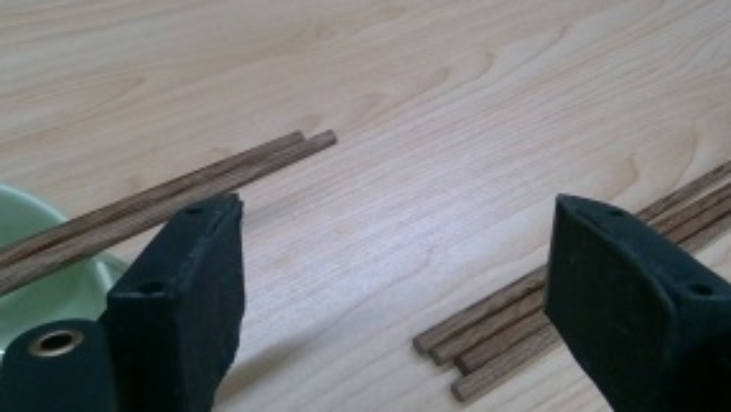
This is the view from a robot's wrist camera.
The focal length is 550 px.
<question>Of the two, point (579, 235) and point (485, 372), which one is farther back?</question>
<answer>Farther: point (485, 372)</answer>
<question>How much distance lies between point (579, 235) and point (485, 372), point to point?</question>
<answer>My estimate is 127 mm.</answer>
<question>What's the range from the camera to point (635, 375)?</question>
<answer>Depth: 76 mm.</answer>
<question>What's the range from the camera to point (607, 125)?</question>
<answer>302 mm.</answer>
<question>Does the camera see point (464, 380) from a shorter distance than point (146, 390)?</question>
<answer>no</answer>
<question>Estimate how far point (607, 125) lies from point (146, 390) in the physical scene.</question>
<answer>Best guess: 289 mm.</answer>
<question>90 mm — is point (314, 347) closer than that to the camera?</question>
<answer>no</answer>
